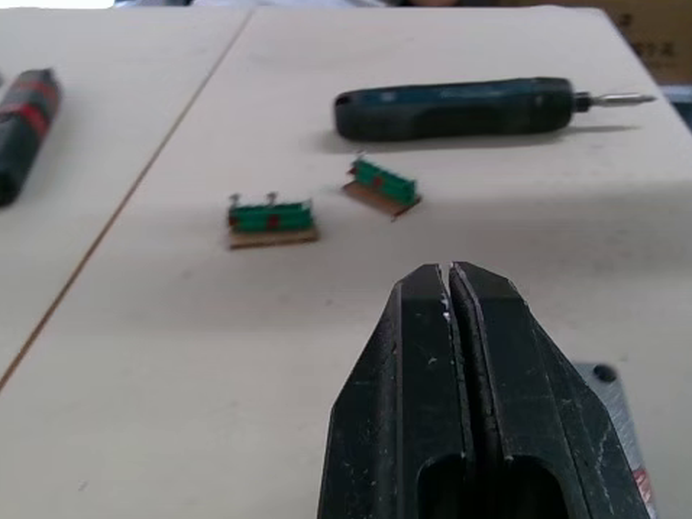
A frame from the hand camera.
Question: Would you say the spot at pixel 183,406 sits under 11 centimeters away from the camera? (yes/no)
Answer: no

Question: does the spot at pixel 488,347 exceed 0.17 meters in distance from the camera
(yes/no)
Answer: no

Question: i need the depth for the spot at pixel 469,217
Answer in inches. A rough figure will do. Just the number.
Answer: 13

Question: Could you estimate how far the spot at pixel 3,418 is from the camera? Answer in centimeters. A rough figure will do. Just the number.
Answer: 25

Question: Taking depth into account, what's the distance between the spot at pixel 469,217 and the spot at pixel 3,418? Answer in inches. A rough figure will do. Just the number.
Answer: 10

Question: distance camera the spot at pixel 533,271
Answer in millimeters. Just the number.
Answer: 290

